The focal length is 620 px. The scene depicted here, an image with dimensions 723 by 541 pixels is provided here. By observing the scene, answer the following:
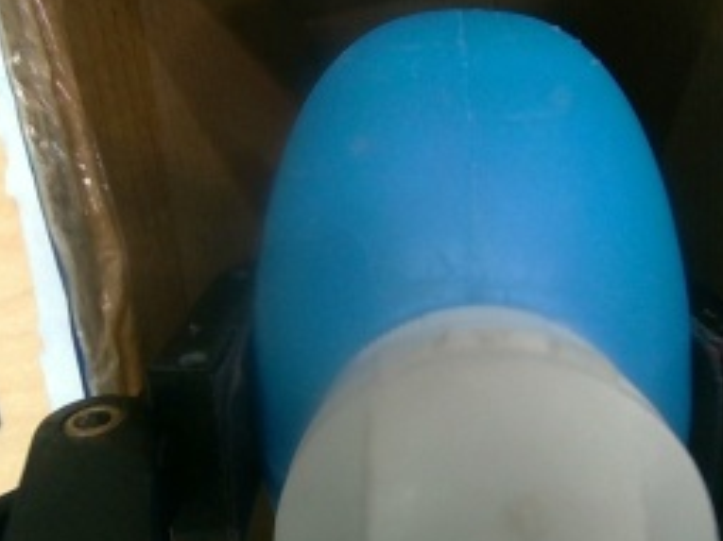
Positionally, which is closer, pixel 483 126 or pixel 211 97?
pixel 483 126

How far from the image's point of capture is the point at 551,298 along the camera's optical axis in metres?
0.070

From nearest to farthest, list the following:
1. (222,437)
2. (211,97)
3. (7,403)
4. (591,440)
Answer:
(591,440)
(222,437)
(211,97)
(7,403)

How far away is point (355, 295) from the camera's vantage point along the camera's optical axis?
0.073 metres

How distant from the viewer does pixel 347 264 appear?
0.074 m

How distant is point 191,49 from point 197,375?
7.2 centimetres

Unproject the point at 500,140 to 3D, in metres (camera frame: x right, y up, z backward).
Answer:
(0.017, 0.016, -0.074)

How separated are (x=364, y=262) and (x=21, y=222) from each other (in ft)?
0.786

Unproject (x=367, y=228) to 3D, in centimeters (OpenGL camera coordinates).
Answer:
(0.1, 0.5, -7.4)

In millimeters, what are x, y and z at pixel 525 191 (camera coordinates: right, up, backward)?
(20, 9, -72)

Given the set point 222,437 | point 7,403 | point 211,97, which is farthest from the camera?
point 7,403

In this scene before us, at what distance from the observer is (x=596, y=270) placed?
0.236ft

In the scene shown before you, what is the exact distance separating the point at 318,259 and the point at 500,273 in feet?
0.072

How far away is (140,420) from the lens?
6.9cm

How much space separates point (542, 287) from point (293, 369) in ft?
0.104

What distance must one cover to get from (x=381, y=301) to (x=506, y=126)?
1.04 inches

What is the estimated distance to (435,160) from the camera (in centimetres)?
7.4

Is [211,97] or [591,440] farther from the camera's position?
[211,97]

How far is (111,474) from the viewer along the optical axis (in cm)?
6.2

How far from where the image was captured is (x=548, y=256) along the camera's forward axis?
7.1 cm

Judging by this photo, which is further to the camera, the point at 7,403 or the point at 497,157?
the point at 7,403

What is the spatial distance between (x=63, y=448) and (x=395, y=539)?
37 millimetres

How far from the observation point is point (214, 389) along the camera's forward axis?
0.072m
